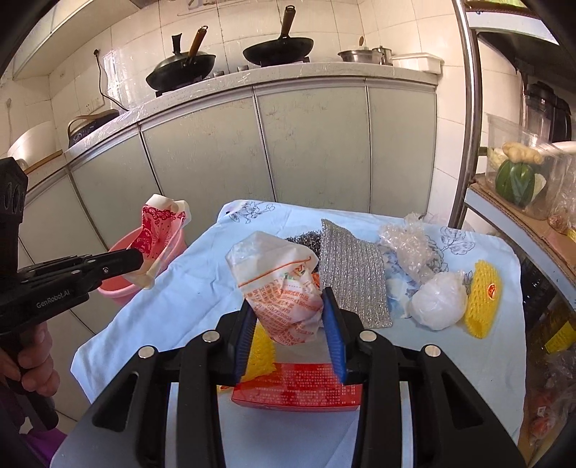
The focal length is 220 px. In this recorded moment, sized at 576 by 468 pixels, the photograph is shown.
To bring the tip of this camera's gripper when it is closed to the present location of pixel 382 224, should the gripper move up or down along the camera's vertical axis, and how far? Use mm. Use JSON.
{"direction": "up", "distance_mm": 58}

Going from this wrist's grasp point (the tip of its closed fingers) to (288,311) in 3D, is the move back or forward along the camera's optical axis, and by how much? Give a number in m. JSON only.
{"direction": "back", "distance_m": 0.026}

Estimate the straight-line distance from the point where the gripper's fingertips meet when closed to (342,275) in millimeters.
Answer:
121

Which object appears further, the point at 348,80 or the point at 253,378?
the point at 348,80

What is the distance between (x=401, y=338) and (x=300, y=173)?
668 millimetres

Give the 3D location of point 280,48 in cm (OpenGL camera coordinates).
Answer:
(-2.9, 72.7, -61.7)

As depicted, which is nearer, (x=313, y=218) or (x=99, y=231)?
(x=313, y=218)

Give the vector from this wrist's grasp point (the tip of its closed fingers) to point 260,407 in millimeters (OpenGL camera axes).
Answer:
(-25, -106, -17)

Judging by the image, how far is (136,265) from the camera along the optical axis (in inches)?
5.96

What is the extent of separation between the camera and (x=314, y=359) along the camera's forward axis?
18.9cm

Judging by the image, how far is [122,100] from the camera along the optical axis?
808 millimetres

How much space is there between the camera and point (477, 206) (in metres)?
0.332

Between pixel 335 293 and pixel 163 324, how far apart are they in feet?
0.709

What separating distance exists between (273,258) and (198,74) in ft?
3.075

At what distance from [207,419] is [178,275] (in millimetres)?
297

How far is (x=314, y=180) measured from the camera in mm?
786

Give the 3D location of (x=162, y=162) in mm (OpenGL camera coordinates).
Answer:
(-420, 252, -623)

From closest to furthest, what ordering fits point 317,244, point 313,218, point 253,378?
1. point 253,378
2. point 317,244
3. point 313,218

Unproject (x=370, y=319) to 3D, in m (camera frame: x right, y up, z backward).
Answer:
(0.083, -0.082, -0.205)

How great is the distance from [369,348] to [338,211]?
309 millimetres

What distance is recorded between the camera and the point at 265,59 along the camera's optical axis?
666mm

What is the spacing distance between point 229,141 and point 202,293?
540 millimetres

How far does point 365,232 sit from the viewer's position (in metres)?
0.315

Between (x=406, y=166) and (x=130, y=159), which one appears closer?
(x=130, y=159)

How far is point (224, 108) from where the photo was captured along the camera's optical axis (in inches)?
22.86

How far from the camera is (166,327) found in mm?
233

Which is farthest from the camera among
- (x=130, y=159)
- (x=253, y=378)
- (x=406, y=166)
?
(x=406, y=166)
